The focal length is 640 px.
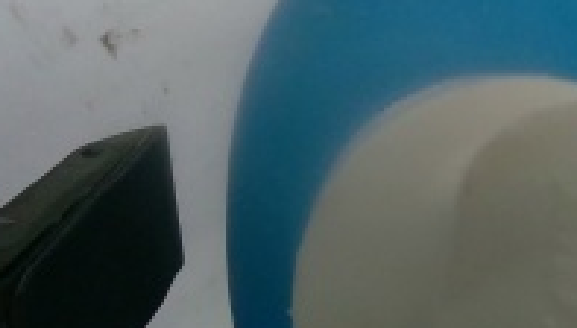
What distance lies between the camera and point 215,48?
23.0 centimetres

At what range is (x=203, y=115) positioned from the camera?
23.5 centimetres

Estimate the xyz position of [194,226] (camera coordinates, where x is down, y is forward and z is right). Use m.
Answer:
(0.022, 0.242, -0.033)

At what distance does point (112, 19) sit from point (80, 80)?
0.025m

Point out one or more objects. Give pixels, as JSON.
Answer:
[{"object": "white cap", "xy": [514, 273]}]

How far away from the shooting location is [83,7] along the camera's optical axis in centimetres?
23.2

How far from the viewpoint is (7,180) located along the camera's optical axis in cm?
24.6

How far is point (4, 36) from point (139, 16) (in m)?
0.047

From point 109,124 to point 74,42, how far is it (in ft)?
0.102

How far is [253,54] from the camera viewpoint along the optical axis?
0.752ft

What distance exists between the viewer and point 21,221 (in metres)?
0.077

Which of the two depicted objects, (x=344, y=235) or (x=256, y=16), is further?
(x=256, y=16)

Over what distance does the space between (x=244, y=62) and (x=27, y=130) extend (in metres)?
0.080

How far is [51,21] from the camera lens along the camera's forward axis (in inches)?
9.23

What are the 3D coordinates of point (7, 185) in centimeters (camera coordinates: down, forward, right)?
(0.7, 24.6, -9.8)

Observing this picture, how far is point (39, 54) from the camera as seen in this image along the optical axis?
23.7 centimetres
